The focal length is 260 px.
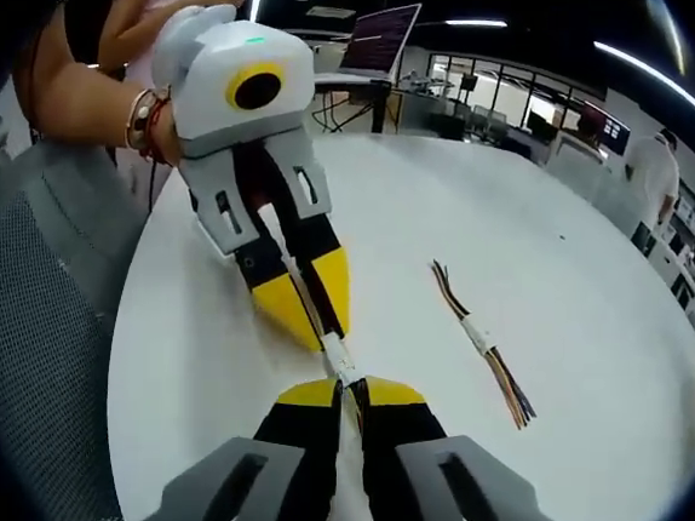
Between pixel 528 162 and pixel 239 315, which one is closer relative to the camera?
pixel 239 315

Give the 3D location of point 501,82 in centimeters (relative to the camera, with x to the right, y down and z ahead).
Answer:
(312.9, -362.0, 353.8)

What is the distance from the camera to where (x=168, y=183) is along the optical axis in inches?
12.97

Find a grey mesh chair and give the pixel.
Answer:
[22, 311]

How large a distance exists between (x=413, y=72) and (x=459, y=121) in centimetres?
188.5

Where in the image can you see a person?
(149, 21)

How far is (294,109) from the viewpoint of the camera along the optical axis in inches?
4.76

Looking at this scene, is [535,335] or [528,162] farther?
[528,162]

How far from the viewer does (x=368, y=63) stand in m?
0.546

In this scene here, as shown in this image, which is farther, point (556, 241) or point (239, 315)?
point (556, 241)

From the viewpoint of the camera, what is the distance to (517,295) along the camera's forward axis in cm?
21.3

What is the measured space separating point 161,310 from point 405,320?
0.191 m

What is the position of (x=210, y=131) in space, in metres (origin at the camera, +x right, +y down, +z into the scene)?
(-0.068, -0.065, 0.102)

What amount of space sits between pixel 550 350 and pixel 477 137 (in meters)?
4.697

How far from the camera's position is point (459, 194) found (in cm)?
37.6

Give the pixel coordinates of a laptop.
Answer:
(373,39)

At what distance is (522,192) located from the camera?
464mm

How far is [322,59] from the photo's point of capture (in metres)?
3.955

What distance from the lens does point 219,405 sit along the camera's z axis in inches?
4.70

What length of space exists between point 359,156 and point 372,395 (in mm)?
439
